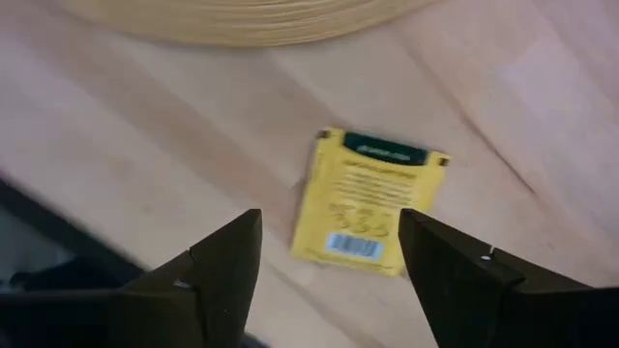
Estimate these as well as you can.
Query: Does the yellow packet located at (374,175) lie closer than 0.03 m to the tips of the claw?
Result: No.
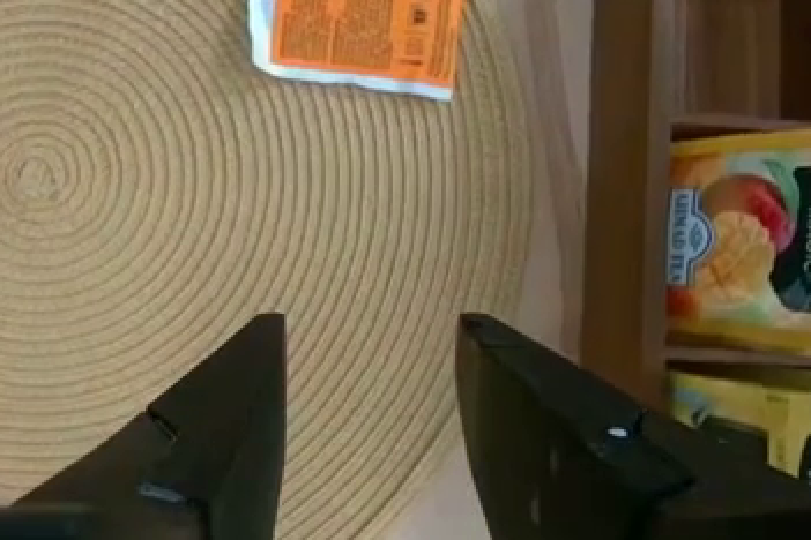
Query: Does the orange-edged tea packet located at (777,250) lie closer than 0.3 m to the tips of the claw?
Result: Yes.
